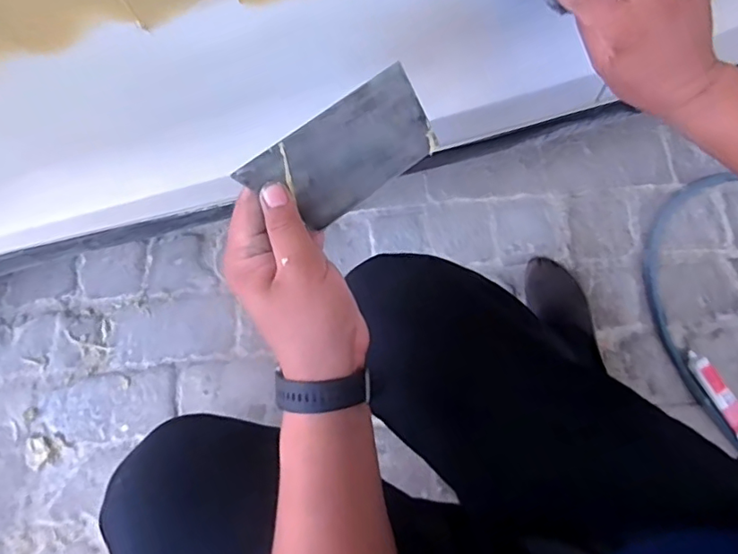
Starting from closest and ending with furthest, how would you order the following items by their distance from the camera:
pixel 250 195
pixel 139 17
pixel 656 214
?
1. pixel 250 195
2. pixel 139 17
3. pixel 656 214

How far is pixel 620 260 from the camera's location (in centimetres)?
93.3

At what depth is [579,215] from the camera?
96.8 cm

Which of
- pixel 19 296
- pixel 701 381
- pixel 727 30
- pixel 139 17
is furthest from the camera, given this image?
pixel 727 30

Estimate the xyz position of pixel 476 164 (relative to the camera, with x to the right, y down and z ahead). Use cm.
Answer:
(21.5, -22.6, 102.3)

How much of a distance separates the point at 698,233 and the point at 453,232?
1.465ft

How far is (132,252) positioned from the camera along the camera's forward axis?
1079 mm

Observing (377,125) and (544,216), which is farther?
(544,216)

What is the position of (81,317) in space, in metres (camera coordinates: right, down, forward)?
(-0.535, 0.070, 1.061)

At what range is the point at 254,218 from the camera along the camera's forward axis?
0.36 meters

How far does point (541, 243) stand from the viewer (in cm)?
96.4

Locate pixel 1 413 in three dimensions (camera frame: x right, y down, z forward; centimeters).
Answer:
(-64.9, 23.5, 103.5)

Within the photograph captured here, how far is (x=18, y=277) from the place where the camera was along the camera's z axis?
1.10 meters

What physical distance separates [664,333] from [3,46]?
3.158ft

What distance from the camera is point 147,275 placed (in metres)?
1.06

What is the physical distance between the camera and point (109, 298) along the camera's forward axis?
42.01 inches

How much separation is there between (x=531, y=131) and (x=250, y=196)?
47.7cm

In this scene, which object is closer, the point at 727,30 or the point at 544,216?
the point at 544,216

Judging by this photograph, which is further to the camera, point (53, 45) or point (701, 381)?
point (701, 381)

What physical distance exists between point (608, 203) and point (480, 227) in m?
0.25

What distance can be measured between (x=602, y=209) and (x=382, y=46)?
2.040ft

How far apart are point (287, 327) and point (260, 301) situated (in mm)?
24

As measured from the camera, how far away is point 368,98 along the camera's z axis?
14.13 inches
